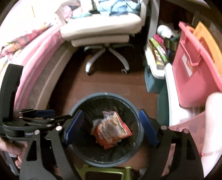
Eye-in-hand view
1. Give me the range from the camera to pixel (108, 79). Answer in centimeters. Leave out the unit.
72.8
2. Give me the range from the camera to the brown wooden floor at (88, 88). Answer in centimeters. Leave out the unit.
69.5
3. Give me the range from the camera to pixel (107, 78). Answer in centimeters. Leave out the unit.
73.6
4. Give me the range from the camera to the round grey plastic bin at (136, 110). Answer in centimeters. Leave out the unit.
27.9
